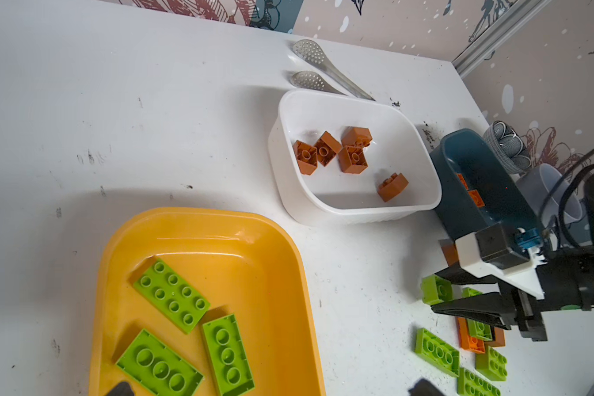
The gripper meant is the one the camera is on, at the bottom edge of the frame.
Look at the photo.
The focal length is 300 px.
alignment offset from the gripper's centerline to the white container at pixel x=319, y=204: Right 5 centimeters, then down 4 centimeters
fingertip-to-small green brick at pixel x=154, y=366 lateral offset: Left 9 centimeters
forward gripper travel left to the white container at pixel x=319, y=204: 23 centimeters
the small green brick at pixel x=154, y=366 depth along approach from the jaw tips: 10 centimeters
